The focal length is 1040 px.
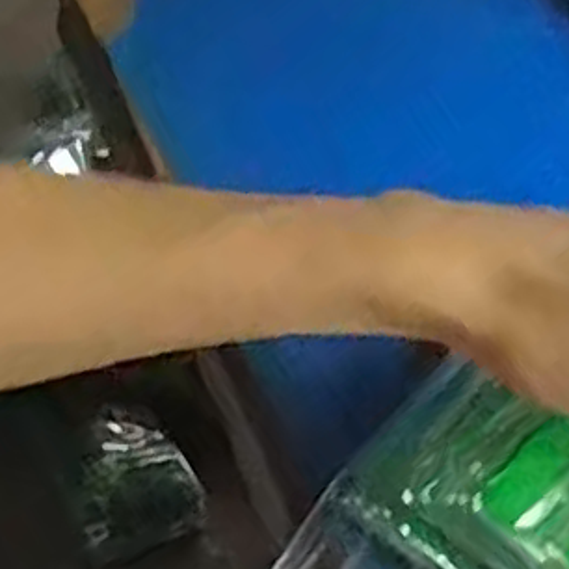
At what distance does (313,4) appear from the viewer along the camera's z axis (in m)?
0.60

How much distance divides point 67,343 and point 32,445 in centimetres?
84.0

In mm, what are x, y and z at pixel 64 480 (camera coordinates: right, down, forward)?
(-240, 213, 1126)

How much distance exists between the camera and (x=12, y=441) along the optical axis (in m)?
1.12

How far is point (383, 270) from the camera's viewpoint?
11.53 inches

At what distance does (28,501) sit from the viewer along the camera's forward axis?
3.665 ft

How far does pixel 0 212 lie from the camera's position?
298 millimetres

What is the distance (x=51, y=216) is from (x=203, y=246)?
0.04m

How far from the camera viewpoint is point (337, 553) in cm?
37.9

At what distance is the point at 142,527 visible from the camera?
113.7cm

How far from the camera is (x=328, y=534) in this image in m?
0.38

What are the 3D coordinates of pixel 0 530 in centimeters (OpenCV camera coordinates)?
(-30.4, 26.4, 110.8)

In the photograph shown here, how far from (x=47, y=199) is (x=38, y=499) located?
879 mm

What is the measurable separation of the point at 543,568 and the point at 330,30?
1.201 feet

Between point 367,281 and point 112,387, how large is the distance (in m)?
0.88

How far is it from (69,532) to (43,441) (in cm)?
10.3

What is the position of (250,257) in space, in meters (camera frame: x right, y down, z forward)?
(-0.010, -0.008, 0.295)

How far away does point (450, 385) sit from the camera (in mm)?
406
